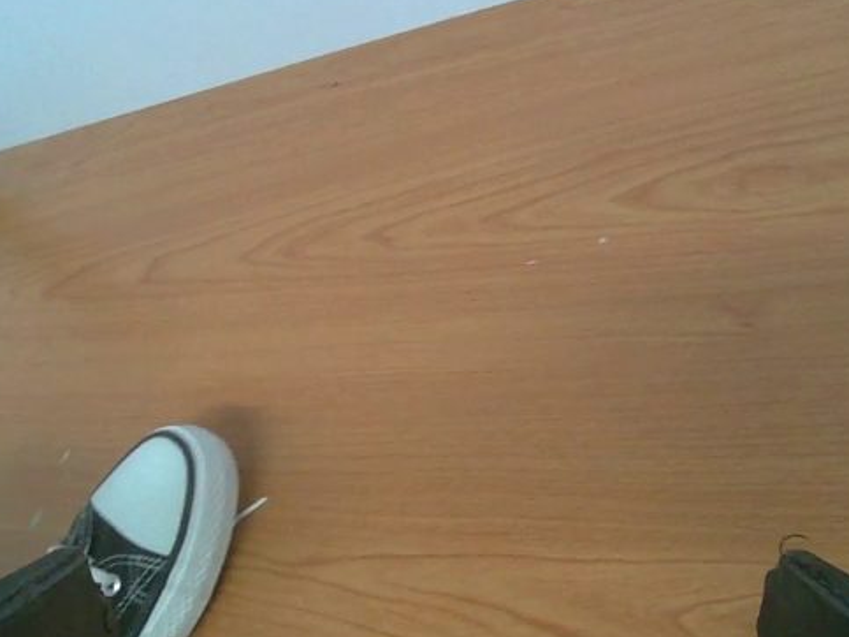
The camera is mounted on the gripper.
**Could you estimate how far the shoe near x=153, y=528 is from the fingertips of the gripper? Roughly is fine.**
That's about 0.25 m.

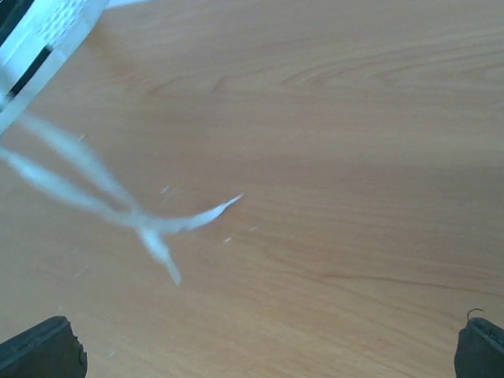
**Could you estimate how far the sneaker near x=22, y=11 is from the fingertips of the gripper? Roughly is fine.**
That's about 0.18 m.

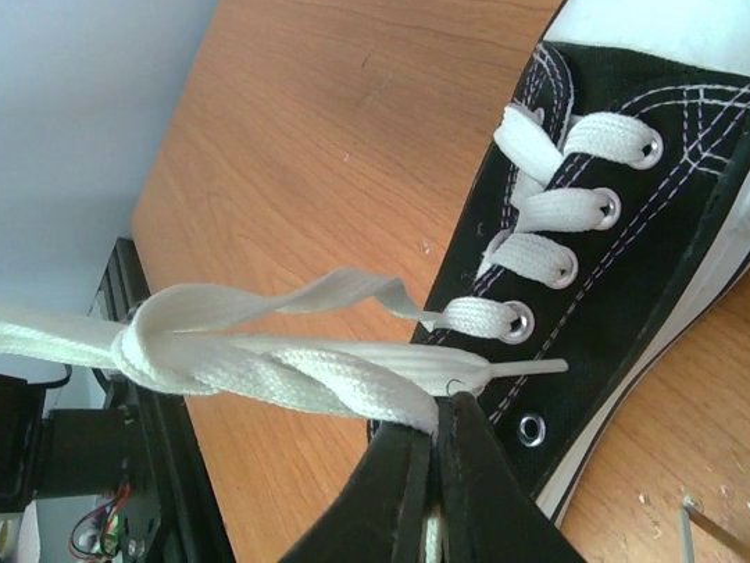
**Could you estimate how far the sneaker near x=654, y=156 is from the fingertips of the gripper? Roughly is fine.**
That's about 0.08 m.

